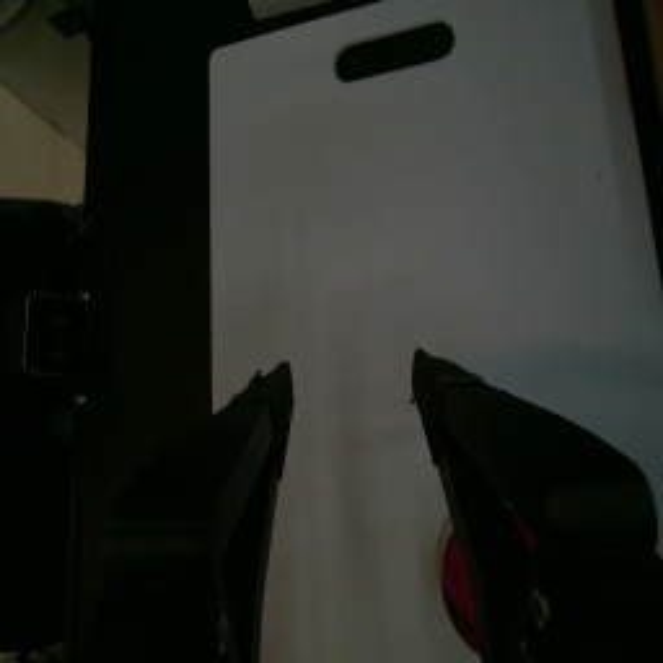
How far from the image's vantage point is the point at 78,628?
10.44 inches

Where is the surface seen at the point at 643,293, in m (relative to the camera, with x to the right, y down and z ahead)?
(0.178, -0.016, 0.229)

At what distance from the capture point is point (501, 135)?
0.257m

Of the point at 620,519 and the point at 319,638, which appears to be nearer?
the point at 620,519

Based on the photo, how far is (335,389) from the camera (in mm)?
253

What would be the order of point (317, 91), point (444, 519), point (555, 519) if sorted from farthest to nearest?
point (317, 91), point (444, 519), point (555, 519)

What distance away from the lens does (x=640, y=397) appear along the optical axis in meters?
0.222

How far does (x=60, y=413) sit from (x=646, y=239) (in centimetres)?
38.8

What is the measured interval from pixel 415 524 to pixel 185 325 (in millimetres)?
178

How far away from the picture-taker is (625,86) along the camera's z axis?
0.809 feet

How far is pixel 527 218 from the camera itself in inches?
9.69

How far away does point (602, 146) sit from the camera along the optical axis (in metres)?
0.244

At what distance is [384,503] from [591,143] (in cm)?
20.7

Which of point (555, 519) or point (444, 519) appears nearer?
point (555, 519)

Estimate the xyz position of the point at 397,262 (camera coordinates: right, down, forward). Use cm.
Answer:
(4.2, -3.3, 25.7)

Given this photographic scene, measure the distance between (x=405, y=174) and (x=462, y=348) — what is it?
9.2 cm

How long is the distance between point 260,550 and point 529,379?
0.186 meters

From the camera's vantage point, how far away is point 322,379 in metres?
0.255

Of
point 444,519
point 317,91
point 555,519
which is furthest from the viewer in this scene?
point 317,91

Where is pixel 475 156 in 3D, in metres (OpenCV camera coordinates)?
(0.092, -0.084, 0.258)

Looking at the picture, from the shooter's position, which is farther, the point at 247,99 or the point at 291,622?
the point at 247,99

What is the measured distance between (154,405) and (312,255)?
0.132 m

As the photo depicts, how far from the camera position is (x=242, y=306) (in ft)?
0.890
